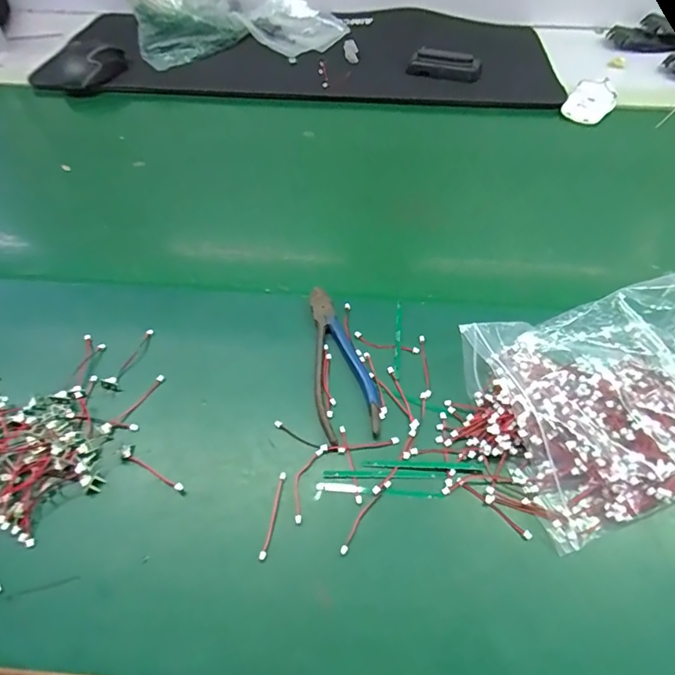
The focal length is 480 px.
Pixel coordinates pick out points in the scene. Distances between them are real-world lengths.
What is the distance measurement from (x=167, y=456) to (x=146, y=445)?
0.75 inches

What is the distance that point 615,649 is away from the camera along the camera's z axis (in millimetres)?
282

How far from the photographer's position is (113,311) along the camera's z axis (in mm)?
431

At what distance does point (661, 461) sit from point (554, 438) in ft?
0.227

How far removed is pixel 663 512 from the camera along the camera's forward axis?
12.92 inches

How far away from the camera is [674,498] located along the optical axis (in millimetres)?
328

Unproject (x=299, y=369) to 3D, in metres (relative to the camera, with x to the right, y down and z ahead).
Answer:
(-0.031, 0.026, 0.393)

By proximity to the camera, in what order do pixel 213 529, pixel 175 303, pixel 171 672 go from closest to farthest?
pixel 171 672
pixel 213 529
pixel 175 303

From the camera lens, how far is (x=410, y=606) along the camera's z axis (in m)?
0.299

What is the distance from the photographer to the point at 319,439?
0.357m

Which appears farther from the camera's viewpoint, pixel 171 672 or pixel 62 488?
pixel 62 488

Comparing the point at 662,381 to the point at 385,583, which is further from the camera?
the point at 662,381

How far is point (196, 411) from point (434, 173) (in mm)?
480

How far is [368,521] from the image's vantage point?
12.76 inches

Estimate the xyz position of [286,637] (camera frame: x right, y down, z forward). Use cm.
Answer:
(-3.0, 18.0, 28.8)

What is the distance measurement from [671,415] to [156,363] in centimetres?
40.0

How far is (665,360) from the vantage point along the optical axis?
15.23 inches

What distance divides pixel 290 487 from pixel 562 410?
0.661 feet

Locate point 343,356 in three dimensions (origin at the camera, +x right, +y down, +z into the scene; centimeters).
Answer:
(0.5, 1.6, 40.1)

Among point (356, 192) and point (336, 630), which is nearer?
point (336, 630)

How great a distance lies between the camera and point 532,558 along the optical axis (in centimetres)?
31.1

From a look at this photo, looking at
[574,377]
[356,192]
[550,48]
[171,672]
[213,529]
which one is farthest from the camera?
[550,48]

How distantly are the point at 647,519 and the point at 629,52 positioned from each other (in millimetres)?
835
